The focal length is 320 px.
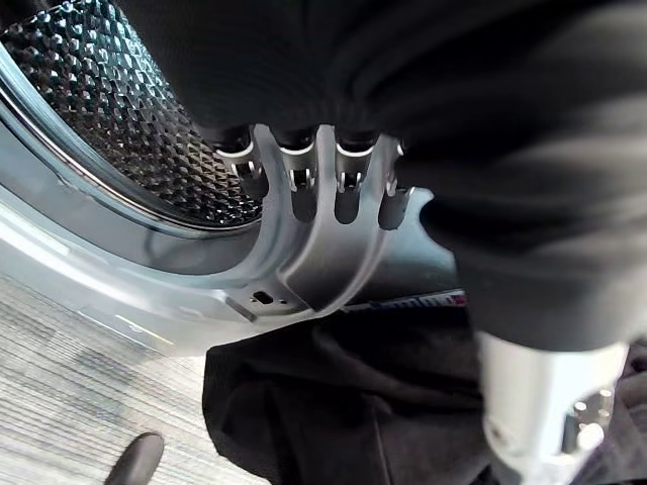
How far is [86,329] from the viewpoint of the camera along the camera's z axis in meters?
0.55

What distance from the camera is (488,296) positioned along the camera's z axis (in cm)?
7.2

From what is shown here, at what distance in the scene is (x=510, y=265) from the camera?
0.06 meters

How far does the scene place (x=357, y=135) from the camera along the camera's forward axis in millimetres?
106

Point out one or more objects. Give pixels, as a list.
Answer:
- drum (112, 101)

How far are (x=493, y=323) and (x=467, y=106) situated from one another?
0.05 meters

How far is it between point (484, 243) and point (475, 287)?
1.5 cm

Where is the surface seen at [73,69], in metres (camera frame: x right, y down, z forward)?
(-0.270, -0.201, 0.330)

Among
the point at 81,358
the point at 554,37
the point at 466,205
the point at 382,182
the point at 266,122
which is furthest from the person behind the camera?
the point at 81,358

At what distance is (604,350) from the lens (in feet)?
0.22

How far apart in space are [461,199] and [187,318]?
302 millimetres

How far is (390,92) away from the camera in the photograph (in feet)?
0.19

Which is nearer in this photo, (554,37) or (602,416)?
(554,37)

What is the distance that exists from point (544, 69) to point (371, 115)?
0.111 ft

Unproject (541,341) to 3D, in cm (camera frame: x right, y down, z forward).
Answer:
(4.6, 1.8, 6.9)

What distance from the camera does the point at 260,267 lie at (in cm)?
23.5

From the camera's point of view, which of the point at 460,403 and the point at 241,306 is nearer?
the point at 460,403

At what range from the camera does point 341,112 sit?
0.07m
